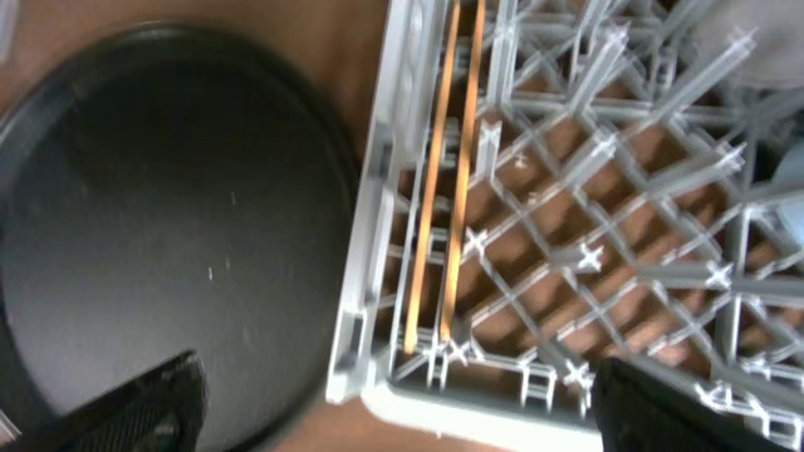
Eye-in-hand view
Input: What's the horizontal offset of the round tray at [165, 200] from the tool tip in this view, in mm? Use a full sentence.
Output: Measured left/right from the fingertips, the round tray at [165, 200] sits 195 millimetres left.
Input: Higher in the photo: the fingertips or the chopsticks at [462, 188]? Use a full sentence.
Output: In the photo, the chopsticks at [462, 188] appears higher than the fingertips.
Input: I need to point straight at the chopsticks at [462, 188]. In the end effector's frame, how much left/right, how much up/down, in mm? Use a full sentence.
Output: To center the chopsticks at [462, 188] on the tool axis, the gripper moves 42 millimetres right and 21 millimetres down.
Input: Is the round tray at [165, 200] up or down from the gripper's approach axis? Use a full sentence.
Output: For pointing at the round tray at [165, 200], the required vertical shift in the end effector's frame is down.
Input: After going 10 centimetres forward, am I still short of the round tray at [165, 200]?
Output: Yes.
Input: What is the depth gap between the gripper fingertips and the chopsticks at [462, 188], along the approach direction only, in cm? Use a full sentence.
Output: Ignoring sideways offset, the chopsticks at [462, 188] is ahead of the fingertips along the approach axis by 18.8 centimetres.
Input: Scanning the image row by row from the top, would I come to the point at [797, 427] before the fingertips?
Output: No.
